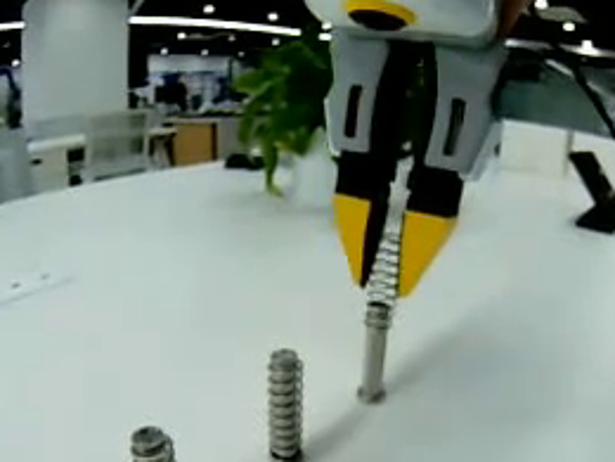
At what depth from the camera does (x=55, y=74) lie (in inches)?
176.51

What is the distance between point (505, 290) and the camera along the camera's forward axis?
0.461 m

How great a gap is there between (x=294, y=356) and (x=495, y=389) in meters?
0.153

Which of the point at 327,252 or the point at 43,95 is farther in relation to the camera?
the point at 43,95

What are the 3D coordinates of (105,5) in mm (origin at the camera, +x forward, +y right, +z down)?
(4663, -2100, -2471)

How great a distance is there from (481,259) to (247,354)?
13.12 inches

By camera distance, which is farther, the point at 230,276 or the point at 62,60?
the point at 62,60

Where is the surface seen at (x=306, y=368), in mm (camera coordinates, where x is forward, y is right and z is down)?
(313, -1, 87)

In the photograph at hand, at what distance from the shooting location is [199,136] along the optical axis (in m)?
4.371

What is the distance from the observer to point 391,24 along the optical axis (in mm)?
188

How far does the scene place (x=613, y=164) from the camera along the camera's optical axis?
1.252 metres

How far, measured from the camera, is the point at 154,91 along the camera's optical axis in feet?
18.703

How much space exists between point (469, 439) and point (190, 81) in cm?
617.8

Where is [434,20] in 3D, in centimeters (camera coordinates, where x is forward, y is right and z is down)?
(18.1, 4.7, -8.4)

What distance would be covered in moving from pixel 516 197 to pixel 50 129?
3.951m

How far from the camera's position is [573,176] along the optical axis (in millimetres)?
1341

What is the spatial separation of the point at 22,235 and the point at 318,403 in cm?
58.1

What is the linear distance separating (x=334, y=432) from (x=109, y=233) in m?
0.498

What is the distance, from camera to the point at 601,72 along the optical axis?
462.4 cm

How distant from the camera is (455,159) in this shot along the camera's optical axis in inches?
8.84

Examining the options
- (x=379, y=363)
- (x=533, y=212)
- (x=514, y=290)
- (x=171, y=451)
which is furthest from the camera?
(x=533, y=212)

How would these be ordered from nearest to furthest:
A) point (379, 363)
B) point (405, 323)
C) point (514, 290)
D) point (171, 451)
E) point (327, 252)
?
point (171, 451) → point (379, 363) → point (405, 323) → point (514, 290) → point (327, 252)
